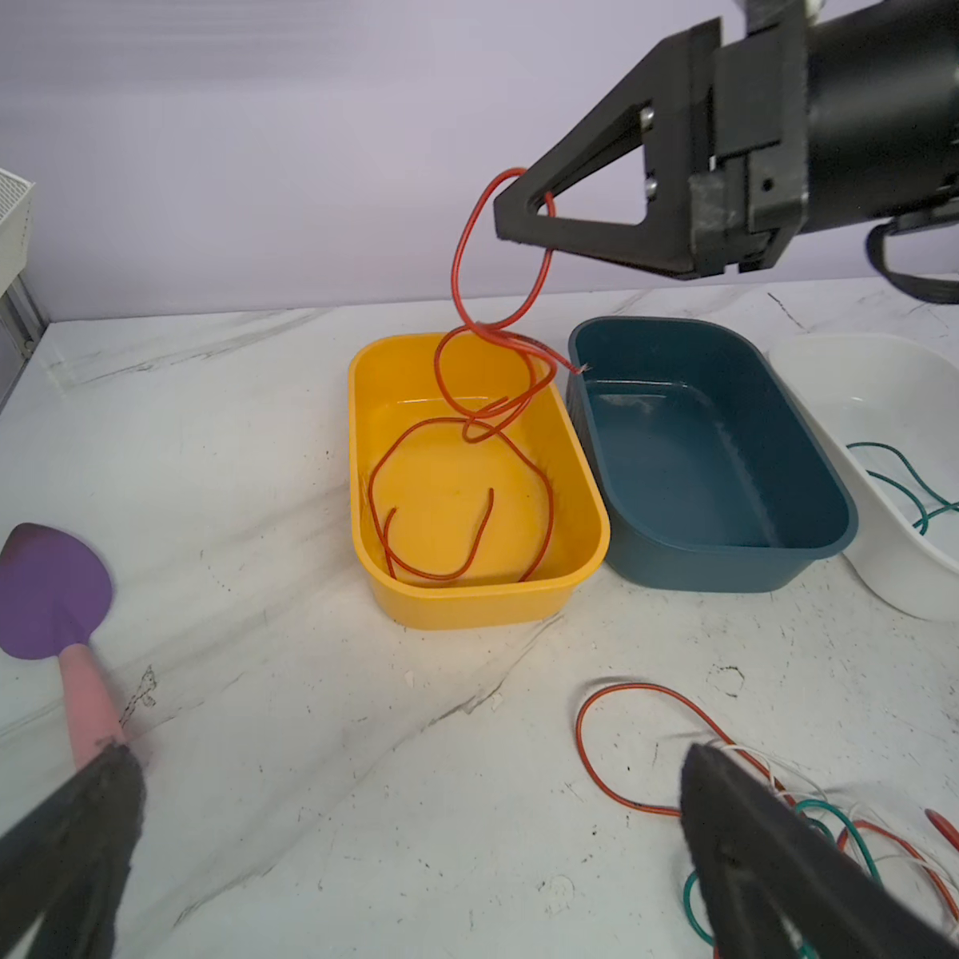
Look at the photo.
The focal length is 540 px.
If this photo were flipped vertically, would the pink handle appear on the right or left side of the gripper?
left
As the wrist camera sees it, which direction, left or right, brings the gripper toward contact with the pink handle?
left
